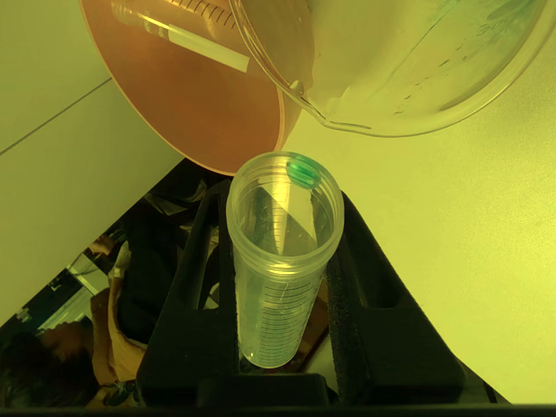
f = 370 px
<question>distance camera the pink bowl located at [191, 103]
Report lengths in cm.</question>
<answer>About 27.2 cm.</answer>
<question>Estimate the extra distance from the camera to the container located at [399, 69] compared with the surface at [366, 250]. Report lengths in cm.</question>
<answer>About 11.8 cm.</answer>
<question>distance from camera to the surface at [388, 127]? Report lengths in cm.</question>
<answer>About 11.0 cm.</answer>
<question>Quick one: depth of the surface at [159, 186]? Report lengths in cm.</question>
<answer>About 93.8 cm.</answer>
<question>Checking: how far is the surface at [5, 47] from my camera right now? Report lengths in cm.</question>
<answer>About 26.0 cm.</answer>
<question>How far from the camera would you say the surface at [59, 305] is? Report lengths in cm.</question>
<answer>About 225.1 cm.</answer>
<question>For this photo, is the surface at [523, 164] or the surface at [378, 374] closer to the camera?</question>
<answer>The surface at [378, 374].</answer>
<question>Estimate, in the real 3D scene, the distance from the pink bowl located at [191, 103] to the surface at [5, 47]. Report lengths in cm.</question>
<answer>About 14.7 cm.</answer>
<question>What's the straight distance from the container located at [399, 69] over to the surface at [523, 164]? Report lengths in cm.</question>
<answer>About 8.4 cm.</answer>
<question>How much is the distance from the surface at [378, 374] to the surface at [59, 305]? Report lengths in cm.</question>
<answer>About 266.3 cm.</answer>
